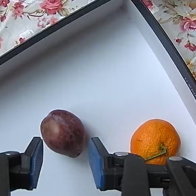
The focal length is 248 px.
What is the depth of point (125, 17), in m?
0.229
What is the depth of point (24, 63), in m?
0.230
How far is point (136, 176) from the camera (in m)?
0.077
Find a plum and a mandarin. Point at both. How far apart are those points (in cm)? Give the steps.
Plum: pixel (63, 138), depth ≈ 19.3 cm
Mandarin: pixel (155, 140), depth ≈ 18.2 cm
Difference across the image ≈ 7.2 cm
Depth difference = 19.3 - 18.2 = 1.1 cm
Total distance = √(difference across the image² + depth difference²) = √(7.2² + 1.1²) = 7.3 cm
